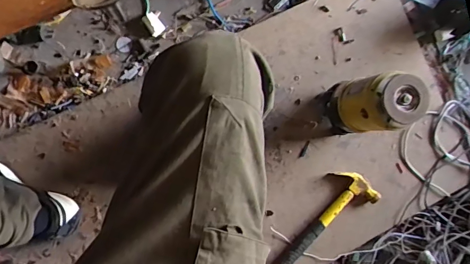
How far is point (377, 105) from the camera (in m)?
0.798
